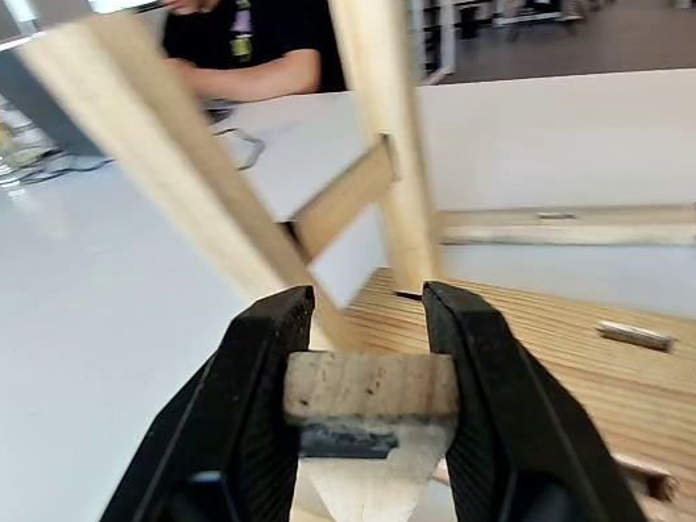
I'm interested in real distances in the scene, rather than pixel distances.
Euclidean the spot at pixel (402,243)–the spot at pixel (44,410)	30.5 centimeters
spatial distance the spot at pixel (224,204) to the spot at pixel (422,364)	10.7 centimeters
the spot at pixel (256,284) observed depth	17.6 centimeters
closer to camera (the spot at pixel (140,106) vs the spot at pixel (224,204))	the spot at pixel (140,106)
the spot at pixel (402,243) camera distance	27.6 centimeters
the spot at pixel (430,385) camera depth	6.7 centimeters
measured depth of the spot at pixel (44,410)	31.4 centimeters
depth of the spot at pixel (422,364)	6.9 centimeters
